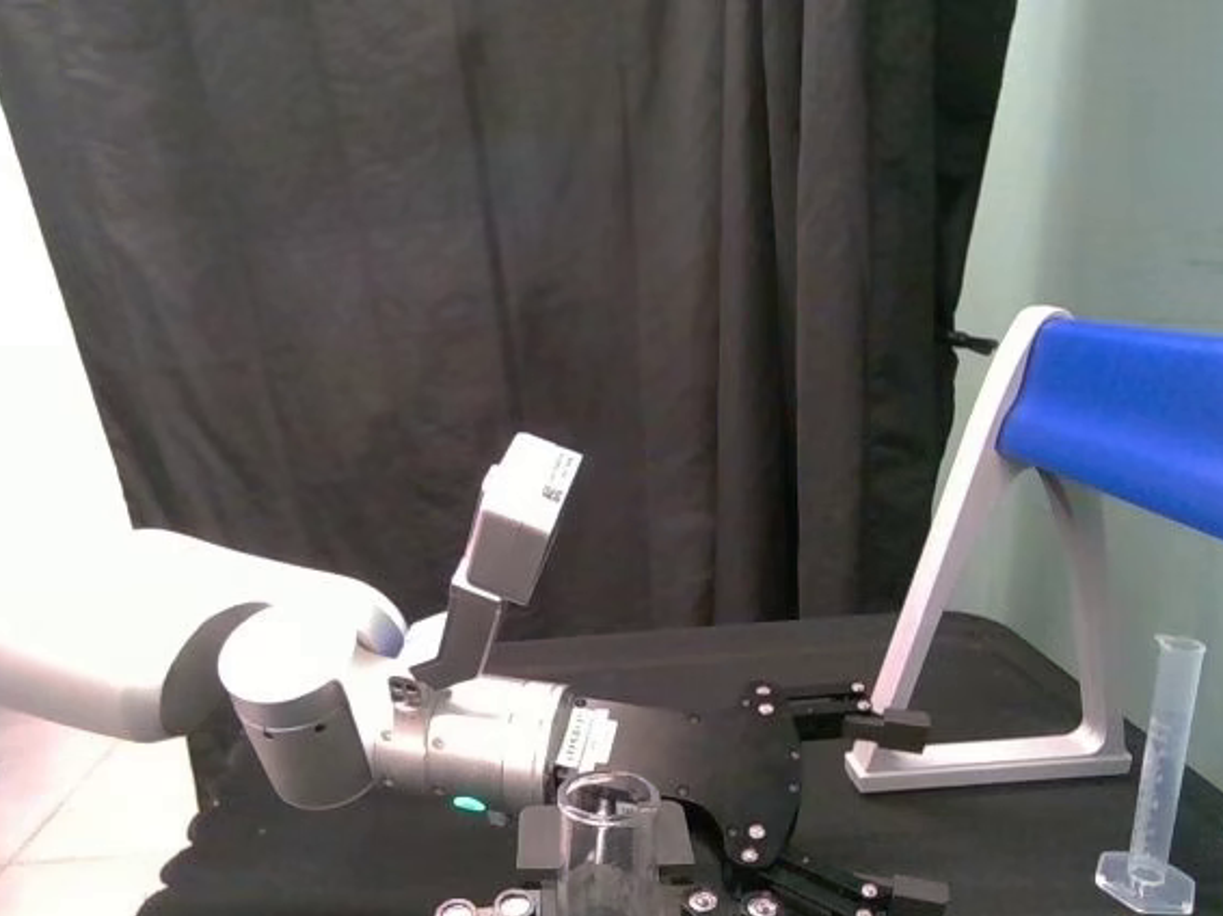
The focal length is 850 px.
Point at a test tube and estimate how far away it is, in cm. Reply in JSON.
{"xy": [608, 886], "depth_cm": 14.4}
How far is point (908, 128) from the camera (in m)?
0.76
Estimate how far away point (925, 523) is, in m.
0.85
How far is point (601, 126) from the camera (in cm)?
105.3
